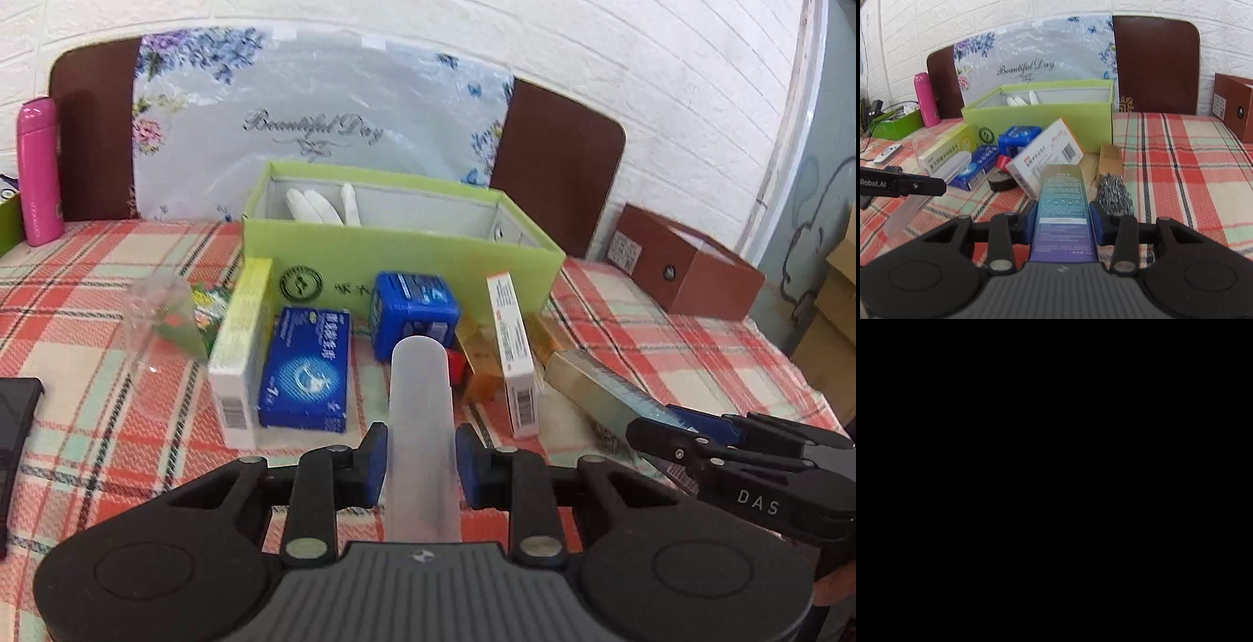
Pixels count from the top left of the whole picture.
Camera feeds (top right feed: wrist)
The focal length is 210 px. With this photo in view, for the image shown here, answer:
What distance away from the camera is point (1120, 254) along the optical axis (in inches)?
2.49

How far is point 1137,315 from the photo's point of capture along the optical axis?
0.037 m

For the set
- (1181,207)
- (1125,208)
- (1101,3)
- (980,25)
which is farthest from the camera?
(980,25)

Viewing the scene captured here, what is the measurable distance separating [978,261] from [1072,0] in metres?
0.564

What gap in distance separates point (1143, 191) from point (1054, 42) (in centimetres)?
41.1

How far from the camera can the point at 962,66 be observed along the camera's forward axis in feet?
1.868

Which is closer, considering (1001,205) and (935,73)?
(1001,205)

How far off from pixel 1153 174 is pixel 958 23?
2.266 feet

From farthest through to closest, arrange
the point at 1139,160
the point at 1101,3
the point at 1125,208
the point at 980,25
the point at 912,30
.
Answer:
the point at 912,30, the point at 980,25, the point at 1101,3, the point at 1139,160, the point at 1125,208

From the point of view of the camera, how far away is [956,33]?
54.1 cm

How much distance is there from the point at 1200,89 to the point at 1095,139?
355 mm

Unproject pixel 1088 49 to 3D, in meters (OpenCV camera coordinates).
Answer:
(0.076, -0.264, 0.454)

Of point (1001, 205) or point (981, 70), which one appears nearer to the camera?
point (1001, 205)

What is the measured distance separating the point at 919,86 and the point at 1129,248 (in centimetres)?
76.9

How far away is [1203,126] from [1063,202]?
0.405 m

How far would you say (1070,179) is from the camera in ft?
0.501

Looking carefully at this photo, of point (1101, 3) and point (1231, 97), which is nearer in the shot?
point (1231, 97)

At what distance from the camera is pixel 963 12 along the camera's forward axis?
1.634 feet

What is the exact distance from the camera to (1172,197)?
235mm

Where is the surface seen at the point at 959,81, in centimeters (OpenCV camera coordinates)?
(-31.4, -24.9, 59.9)

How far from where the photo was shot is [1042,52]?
1.603 feet

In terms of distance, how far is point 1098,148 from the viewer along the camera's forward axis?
0.339m

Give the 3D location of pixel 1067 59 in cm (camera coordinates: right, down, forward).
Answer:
(2.7, -24.7, 48.1)
